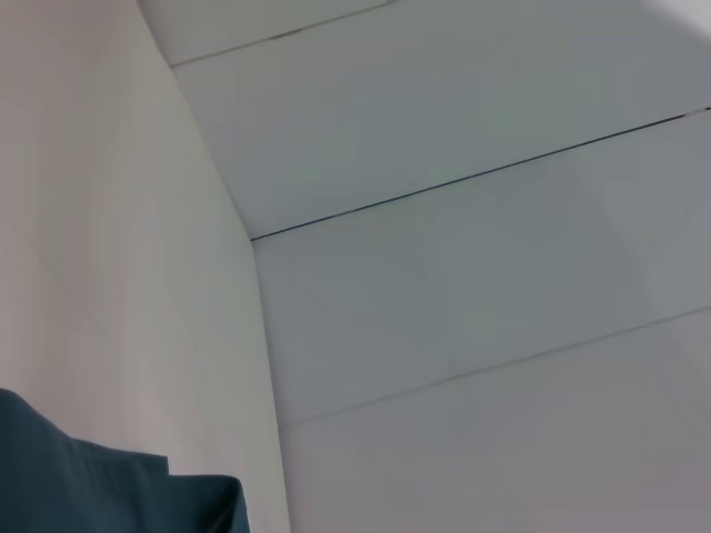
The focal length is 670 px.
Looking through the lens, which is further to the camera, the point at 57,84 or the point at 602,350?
the point at 602,350

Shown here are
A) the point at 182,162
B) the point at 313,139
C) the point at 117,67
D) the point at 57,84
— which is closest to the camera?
the point at 57,84

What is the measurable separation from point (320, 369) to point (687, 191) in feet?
2.250

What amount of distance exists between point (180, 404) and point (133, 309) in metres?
0.102

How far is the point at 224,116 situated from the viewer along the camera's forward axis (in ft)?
3.327

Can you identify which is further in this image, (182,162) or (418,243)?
(418,243)

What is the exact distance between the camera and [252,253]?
119.7cm

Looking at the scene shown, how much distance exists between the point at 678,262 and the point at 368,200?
519mm

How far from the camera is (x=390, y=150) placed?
3.770 ft

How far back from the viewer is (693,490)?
0.867 metres

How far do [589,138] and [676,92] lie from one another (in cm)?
16.2

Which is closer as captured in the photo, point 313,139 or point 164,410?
point 164,410

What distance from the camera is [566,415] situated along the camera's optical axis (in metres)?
0.946

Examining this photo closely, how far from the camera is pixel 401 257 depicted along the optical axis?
1161 millimetres

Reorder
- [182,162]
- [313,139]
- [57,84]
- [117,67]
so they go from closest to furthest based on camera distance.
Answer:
[57,84]
[117,67]
[182,162]
[313,139]

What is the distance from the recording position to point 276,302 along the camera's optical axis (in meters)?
1.151

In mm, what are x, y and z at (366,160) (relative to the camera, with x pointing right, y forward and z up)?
(31, 1154, 190)

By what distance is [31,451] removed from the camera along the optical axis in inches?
12.80

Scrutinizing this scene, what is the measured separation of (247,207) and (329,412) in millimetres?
384

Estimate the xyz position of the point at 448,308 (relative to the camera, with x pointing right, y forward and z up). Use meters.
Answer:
(0.161, 1.085, -0.059)

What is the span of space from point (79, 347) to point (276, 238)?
0.809 m

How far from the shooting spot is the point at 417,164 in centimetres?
118.8

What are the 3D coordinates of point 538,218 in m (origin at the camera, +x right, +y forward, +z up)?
(0.326, 1.164, 0.091)
